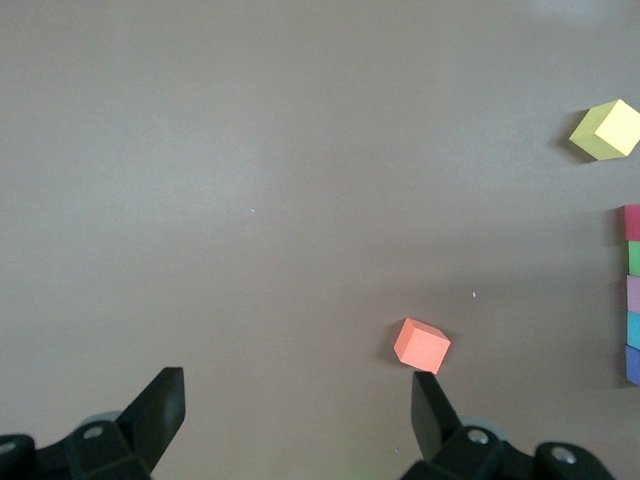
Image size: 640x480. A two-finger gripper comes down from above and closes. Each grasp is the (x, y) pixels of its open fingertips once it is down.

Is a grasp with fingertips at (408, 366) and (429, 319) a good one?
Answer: Yes

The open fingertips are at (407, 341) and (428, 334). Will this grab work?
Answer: No

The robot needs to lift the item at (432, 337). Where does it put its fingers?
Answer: [[407, 366], [431, 320]]

